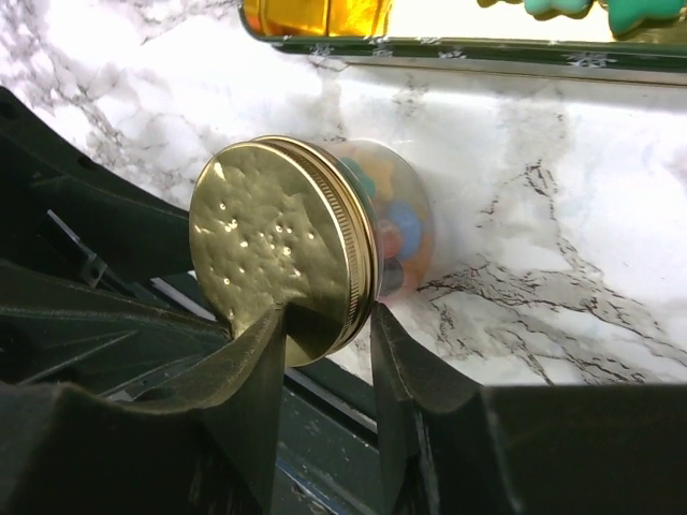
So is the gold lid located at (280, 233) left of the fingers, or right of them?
Left, as far as I can tell.
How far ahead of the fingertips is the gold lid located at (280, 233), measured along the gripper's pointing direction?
Still 1.7 centimetres.
